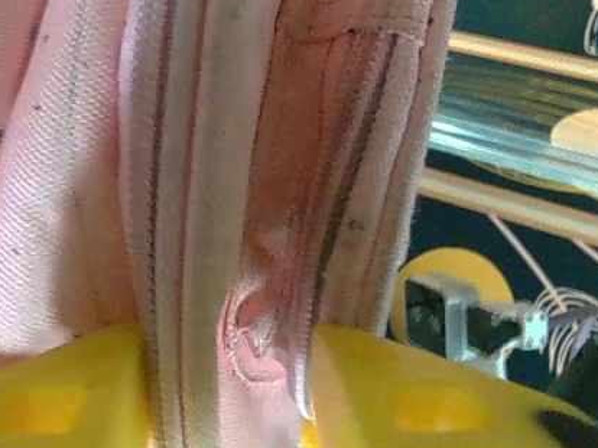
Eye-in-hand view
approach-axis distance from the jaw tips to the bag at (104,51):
0.8 centimetres
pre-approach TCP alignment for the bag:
left: 1.8 centimetres, then up: 4.8 centimetres
